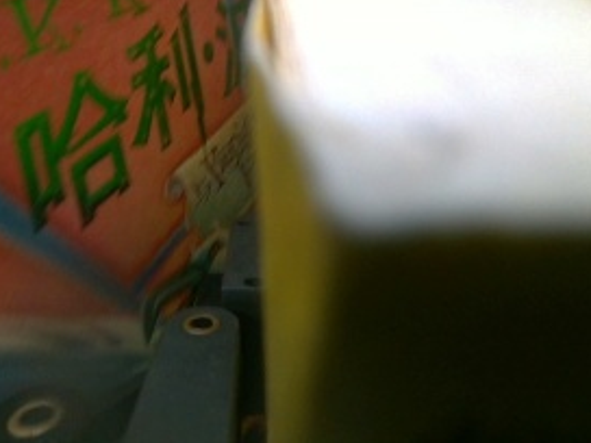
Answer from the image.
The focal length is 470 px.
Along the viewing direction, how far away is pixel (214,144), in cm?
9.2 centimeters.
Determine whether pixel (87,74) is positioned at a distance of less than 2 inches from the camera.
No.
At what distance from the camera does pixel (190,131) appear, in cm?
10.4 centimeters.
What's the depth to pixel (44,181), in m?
0.058 meters.
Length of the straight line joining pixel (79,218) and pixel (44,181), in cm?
2.5 centimeters.
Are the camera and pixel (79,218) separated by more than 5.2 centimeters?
Yes.
